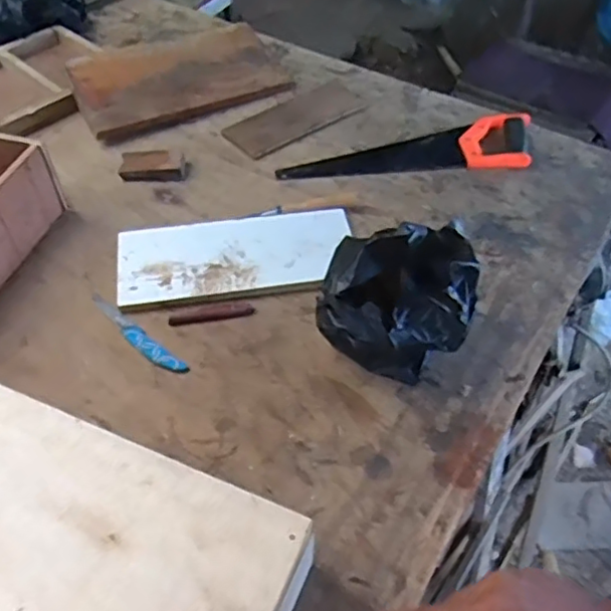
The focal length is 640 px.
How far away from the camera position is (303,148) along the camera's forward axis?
105.1 centimetres

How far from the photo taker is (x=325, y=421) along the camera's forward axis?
0.724 metres

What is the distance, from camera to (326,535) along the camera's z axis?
637mm

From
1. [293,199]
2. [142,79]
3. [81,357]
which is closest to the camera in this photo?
[81,357]

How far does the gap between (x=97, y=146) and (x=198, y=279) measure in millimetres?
362

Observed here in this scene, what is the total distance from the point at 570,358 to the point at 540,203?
360mm

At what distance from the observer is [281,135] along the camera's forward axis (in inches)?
42.11

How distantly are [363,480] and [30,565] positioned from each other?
0.326 metres

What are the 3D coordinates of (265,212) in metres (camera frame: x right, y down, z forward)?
(-0.058, -0.135, 0.927)

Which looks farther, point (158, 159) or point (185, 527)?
point (158, 159)

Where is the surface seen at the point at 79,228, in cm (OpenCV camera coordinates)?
(-32.3, -11.0, 91.7)

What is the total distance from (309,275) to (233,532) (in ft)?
1.310

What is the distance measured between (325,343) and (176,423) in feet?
0.657

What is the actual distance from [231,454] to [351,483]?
0.133m

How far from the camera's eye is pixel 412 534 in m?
0.638

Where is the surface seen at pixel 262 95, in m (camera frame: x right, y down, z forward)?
(-0.078, -0.381, 1.163)

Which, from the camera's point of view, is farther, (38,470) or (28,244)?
(28,244)

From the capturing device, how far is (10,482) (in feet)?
1.811

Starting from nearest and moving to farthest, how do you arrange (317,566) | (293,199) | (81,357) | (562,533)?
(317,566) < (81,357) < (293,199) < (562,533)

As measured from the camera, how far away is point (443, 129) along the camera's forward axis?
1123mm

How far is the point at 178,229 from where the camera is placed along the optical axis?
891mm

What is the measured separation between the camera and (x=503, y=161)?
1.019 metres

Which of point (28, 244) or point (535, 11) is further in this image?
point (535, 11)
